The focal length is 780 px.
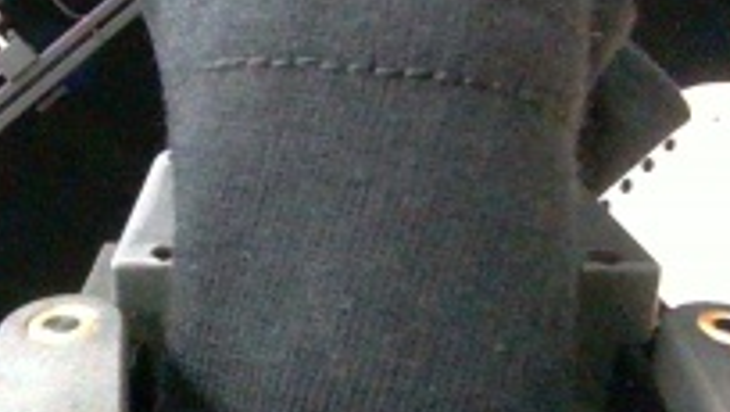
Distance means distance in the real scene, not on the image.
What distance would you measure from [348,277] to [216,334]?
0.014 meters

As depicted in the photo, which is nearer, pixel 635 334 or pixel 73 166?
pixel 635 334

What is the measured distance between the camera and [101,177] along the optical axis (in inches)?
39.43

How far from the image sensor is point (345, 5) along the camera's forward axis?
6.7 centimetres

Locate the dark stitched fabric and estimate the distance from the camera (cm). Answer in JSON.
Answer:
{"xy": [381, 180], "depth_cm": 6.6}

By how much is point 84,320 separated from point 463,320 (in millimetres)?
38

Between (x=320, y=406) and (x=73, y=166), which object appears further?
(x=73, y=166)

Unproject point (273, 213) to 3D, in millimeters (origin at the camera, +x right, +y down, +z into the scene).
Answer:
(-8, 1, 68)

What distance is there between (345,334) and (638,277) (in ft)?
0.112

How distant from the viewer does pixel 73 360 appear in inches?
2.78

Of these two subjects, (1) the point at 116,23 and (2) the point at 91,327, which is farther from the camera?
(1) the point at 116,23

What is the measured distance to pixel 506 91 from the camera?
0.068 metres

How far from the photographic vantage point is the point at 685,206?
46.8cm

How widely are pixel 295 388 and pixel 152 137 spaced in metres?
0.988

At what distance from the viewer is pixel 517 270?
0.069 m

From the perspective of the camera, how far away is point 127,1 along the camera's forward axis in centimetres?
93.4

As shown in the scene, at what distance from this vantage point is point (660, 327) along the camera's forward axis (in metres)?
0.083

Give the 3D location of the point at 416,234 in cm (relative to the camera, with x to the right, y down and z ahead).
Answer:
(0.4, 0.2, 6.6)
